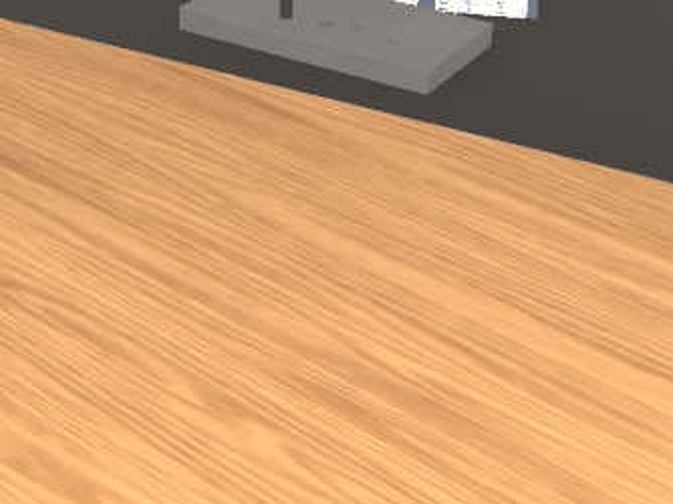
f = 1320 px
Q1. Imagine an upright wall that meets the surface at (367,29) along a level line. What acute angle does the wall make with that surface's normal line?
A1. 1°

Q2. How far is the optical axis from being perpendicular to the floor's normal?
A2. 31°

